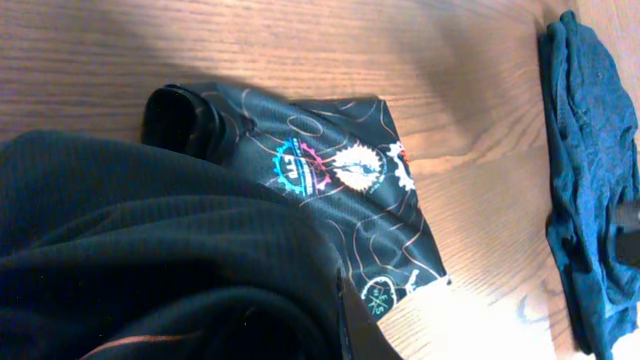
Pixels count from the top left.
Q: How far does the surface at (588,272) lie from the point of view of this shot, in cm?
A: 44.9 centimeters
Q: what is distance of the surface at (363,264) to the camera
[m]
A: 0.243 meters
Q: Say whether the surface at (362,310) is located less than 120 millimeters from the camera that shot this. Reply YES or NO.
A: YES
